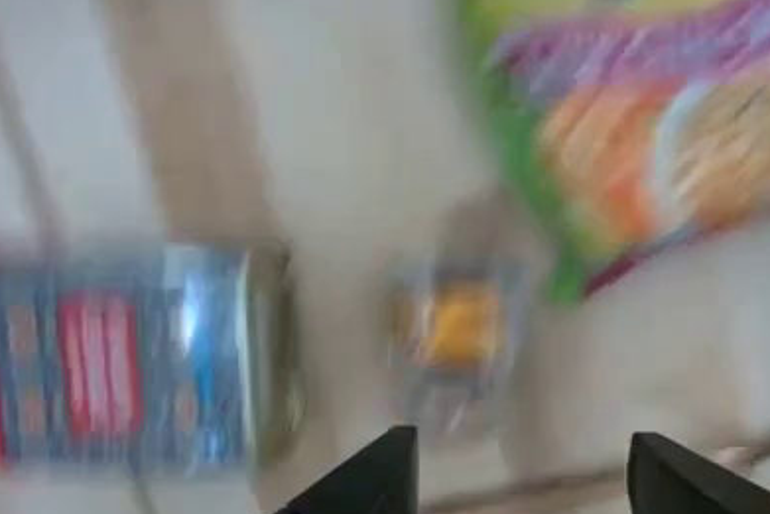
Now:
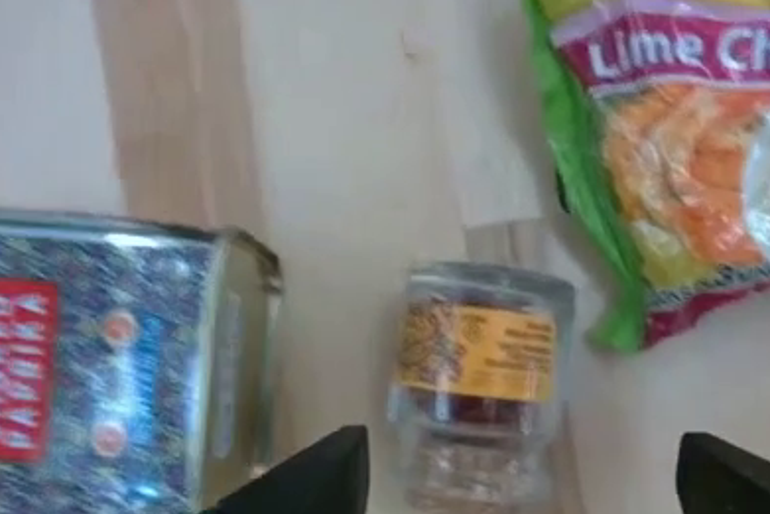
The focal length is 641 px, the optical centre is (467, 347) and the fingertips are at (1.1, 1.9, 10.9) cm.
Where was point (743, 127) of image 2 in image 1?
[649, 116]
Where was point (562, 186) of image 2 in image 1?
[512, 169]
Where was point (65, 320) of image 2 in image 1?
[141, 326]
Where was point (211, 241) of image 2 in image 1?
[237, 258]
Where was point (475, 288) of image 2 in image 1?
[442, 269]
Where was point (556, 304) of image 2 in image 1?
[505, 276]
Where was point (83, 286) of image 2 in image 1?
[149, 301]
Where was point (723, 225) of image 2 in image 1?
[638, 200]
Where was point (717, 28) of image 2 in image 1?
[621, 34]
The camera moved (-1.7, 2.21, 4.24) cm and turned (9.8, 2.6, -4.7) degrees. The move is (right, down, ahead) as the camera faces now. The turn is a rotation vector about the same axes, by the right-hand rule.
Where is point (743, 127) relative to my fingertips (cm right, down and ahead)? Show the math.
In image 1: (649, 116)
Lens distortion: small
With the camera's turn undone = (649, 116) rotated by (-9.8, -2.6, 4.7) degrees = (624, 249)
Disparity in y = 249 - 127 = 122 px
Pixels from centre = 249 - 347 = -98 px
Depth = (focal length * move down - pixels from centre * move ahead) / disparity = (641 * 2.21 - (-98) * 4.24) / 122 = (1416.61 - (-415.52)) / 122 = 1832.13 / 122 = 15.0 cm
Right of the camera = (x - centre x) * depth / focal length = (743 - 467) * 15.0 / 641 = 6.5 cm
Down from the camera = (y - centre y) * depth / focal length = (127 - 347) * 15.0 / 641 = -5.1 cm
From the fingertips = (right, down, depth) - fingertips = (6.5, -5.1, 15.0) - (1.1, 1.9, 10.9) = (5.4, -7.0, 4.1) cm
Between the fingers? no
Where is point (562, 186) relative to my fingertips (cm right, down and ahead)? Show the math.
In image 1: (512, 169)
Lens distortion: small
With the camera's turn undone = (512, 169) rotated by (-9.8, -2.6, 4.7) degrees = (491, 286)
Disparity in y = 286 - 186 = 100 px
Pixels from centre = 286 - 347 = -61 px
Depth = (focal length * move down - pixels from centre * move ahead) / disparity = (641 * 2.21 - (-61) * 4.24) / 100 = (1416.61 - (-258.64)) / 100 = 1675.25 / 100 = 16.8 cm
Right of the camera = (x - centre x) * depth / focal length = (562 - 467) * 16.8 / 641 = 2.5 cm
Down from the camera = (y - centre y) * depth / focal length = (186 - 347) * 16.8 / 641 = -4.2 cm
From the fingertips = (right, down, depth) - fingertips = (2.5, -4.2, 16.8) - (1.1, 1.9, 10.9) = (1.4, -6.1, 5.9) cm
Between the fingers? no
